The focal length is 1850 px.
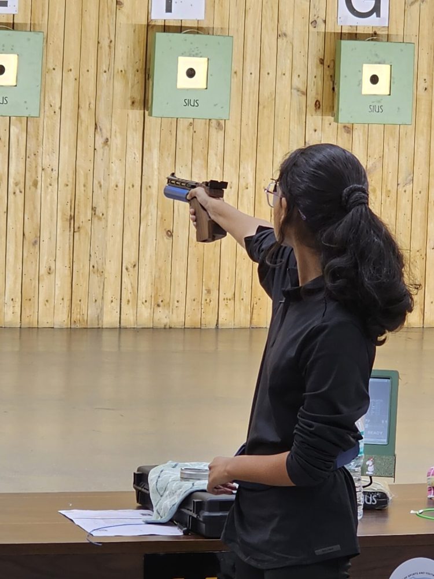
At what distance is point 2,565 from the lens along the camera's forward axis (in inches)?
138

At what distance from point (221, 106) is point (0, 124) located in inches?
68.7

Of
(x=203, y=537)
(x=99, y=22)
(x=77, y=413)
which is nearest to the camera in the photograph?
(x=203, y=537)

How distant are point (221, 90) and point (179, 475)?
1055cm

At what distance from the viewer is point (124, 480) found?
7117mm

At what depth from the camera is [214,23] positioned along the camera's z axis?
576 inches

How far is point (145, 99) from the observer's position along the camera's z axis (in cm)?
1441

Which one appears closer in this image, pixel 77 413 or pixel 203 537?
pixel 203 537

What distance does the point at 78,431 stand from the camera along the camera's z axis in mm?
8555

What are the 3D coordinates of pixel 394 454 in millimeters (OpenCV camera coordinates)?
(440, 408, 4590)

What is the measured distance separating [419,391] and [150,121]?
4484 millimetres

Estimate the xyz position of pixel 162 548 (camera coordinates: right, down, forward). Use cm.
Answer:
(-11, 51, 363)

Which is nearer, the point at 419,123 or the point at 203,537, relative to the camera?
the point at 203,537

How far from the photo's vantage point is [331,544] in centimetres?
296

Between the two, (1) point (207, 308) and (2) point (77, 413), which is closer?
(2) point (77, 413)

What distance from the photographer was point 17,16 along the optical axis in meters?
14.0

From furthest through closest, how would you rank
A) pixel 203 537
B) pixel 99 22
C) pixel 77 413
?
pixel 99 22 > pixel 77 413 > pixel 203 537

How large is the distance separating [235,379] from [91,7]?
4.20m

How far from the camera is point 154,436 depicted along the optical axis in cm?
847

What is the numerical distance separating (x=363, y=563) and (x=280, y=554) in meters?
0.91

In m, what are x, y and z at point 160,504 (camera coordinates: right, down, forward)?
(-0.12, 0.46, 3.93)

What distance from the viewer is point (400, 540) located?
3.83 m

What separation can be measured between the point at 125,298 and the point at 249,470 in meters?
11.5
